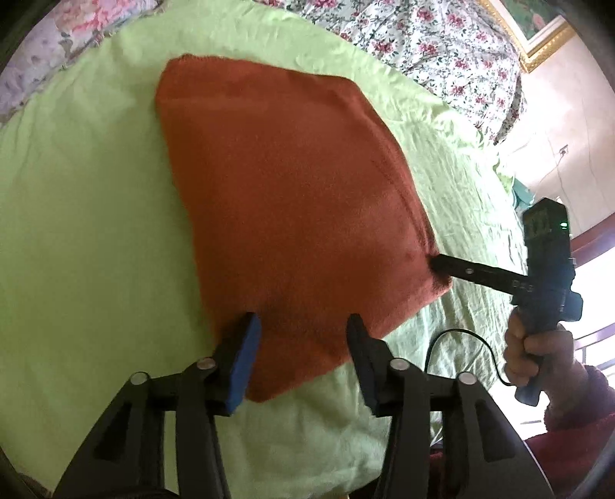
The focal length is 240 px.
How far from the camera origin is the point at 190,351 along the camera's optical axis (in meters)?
0.123

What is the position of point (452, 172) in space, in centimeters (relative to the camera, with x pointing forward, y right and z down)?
(39.7, 31.0, -17.3)

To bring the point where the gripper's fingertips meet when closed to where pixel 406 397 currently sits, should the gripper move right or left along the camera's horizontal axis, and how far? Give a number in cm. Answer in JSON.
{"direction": "right", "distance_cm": 3.2}

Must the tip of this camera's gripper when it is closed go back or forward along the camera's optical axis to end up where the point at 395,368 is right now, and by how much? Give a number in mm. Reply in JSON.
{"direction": "back", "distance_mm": 58}

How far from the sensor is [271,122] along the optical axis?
165 millimetres

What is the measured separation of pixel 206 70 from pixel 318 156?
0.149 m

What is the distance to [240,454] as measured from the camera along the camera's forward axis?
0.111 metres

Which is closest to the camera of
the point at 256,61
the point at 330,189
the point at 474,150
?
the point at 330,189

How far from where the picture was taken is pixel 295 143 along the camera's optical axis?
16.7 cm

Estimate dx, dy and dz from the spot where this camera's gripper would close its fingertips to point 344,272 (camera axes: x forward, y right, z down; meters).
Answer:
(0.023, 0.028, -0.024)

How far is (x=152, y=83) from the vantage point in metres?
0.163

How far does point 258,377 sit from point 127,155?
0.611 ft

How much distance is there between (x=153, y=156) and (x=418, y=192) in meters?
0.331

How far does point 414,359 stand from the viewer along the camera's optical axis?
19.9 cm

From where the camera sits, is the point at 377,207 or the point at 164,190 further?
the point at 377,207

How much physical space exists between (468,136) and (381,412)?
0.775 metres

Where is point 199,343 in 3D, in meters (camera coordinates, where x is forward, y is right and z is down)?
(0.127, -0.062, 0.052)

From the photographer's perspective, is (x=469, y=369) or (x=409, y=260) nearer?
(x=409, y=260)

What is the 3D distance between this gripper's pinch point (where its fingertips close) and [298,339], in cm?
1.2

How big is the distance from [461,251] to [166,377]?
0.377m

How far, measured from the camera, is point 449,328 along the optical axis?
0.790 feet

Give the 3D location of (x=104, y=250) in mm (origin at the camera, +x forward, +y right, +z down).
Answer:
(114, -128, -4)

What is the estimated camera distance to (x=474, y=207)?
0.384m

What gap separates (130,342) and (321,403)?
134 mm

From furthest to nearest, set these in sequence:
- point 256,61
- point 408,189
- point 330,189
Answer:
point 256,61, point 408,189, point 330,189

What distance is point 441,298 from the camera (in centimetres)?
25.3

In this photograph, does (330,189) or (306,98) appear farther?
(306,98)
